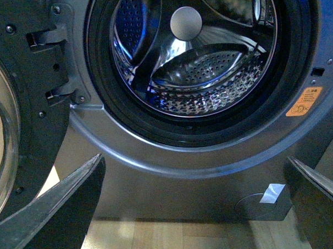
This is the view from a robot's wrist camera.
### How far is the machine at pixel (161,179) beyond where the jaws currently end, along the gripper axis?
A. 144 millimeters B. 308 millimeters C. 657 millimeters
B.

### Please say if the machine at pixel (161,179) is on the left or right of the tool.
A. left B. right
A.

